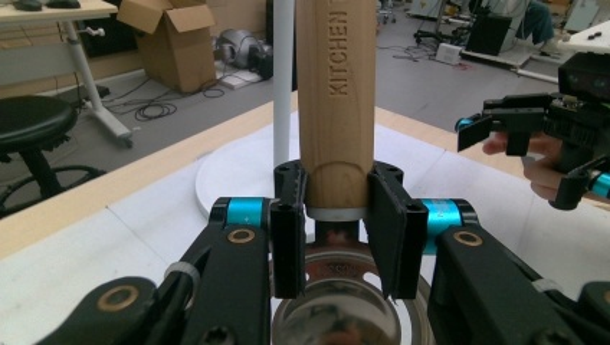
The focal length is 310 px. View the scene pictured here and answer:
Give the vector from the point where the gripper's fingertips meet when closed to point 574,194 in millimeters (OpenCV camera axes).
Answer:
(175, 8, 99)

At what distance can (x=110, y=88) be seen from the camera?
81.96 inches

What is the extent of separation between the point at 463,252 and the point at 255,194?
31.6cm

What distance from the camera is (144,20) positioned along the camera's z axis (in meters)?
1.812

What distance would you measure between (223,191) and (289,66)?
16.0 cm

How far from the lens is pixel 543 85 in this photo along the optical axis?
261.3 cm

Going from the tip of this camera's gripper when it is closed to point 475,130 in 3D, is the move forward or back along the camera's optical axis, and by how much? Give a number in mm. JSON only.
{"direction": "forward", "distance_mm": 179}

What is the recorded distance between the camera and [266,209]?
80 millimetres

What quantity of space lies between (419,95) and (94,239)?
231.8 cm

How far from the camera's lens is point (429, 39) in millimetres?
3594

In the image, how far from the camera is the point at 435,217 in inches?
2.77

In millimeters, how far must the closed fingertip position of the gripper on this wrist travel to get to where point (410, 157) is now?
384

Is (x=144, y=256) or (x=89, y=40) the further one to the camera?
(x=89, y=40)

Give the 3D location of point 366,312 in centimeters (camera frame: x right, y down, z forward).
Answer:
(1.6, 3.7, 8.2)

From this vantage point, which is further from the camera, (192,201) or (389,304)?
(192,201)

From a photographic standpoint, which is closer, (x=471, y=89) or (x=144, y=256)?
(x=144, y=256)

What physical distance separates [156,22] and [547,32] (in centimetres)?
375.9

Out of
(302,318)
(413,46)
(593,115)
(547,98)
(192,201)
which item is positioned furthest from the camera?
(413,46)

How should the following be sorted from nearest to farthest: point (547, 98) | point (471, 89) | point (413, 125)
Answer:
point (547, 98) < point (413, 125) < point (471, 89)

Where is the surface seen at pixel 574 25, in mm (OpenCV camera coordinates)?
(3225, -1765, 3716)

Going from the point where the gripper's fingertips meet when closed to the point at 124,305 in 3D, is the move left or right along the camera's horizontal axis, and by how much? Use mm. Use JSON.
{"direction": "left", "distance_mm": 40}

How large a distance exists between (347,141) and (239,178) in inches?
12.53

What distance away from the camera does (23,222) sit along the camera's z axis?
32.7 cm

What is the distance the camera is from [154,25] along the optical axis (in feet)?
5.777

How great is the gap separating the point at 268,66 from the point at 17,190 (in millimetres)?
1611

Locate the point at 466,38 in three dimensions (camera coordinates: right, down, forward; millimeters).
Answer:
(1717, -1430, 3296)

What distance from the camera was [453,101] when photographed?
223.4 cm
